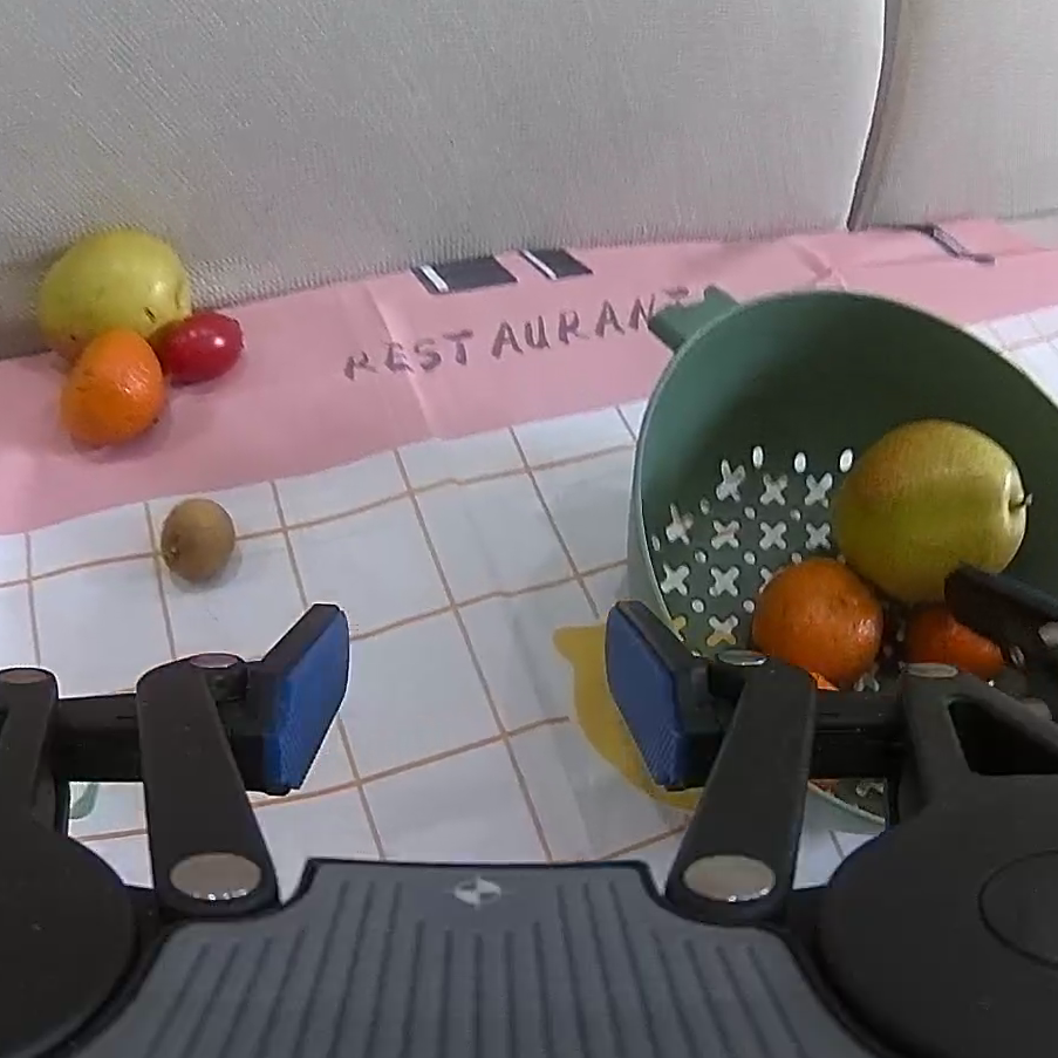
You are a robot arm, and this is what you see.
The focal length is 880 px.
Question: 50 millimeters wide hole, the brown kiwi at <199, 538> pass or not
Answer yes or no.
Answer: yes

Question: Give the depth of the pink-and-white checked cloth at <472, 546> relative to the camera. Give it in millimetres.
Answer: About 316 millimeters from the camera.

